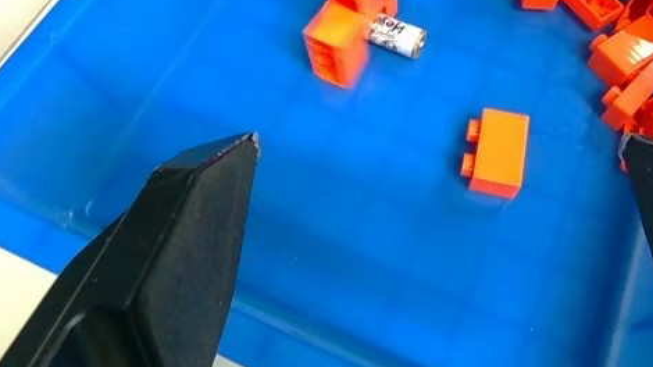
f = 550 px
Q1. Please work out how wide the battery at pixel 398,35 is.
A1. 1.4 cm

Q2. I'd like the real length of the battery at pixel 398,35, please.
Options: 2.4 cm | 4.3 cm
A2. 2.4 cm

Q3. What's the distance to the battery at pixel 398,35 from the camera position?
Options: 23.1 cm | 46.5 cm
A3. 23.1 cm

